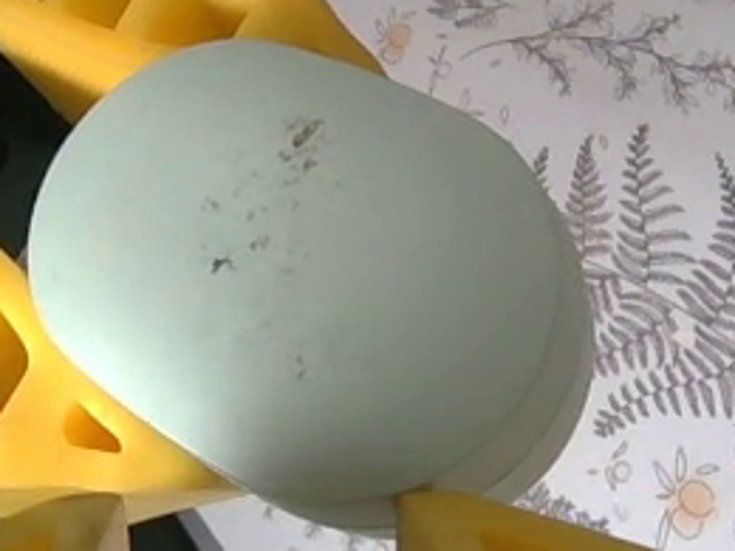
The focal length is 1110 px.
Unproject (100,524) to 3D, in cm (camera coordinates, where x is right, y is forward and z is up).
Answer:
(-2.0, 8.5, -1.9)

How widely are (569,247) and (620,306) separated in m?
0.290

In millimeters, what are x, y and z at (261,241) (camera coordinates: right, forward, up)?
(-10, 101, 3)

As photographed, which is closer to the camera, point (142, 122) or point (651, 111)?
point (142, 122)

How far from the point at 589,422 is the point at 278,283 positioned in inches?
11.83

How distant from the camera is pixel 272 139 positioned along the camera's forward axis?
0.105 metres

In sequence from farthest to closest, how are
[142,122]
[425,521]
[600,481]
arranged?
[600,481] > [142,122] > [425,521]

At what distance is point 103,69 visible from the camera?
13.0cm

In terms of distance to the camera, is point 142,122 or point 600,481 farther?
point 600,481

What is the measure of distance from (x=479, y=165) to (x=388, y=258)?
0.012 m

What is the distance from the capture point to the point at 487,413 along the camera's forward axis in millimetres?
95

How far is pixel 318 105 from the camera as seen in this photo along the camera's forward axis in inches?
4.16

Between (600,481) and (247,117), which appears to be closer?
(247,117)

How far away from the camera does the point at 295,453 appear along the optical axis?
0.099m

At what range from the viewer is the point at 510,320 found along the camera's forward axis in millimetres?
96

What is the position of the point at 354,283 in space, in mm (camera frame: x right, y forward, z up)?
(-1, 97, -1)

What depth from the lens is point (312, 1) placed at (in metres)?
0.131

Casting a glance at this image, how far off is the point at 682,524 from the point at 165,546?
0.216 m

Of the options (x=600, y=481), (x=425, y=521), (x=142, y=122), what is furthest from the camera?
(x=600, y=481)

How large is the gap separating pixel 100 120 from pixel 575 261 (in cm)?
5.1

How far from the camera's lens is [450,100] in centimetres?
44.1

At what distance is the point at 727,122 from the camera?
0.373m

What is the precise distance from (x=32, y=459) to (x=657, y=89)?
0.318m
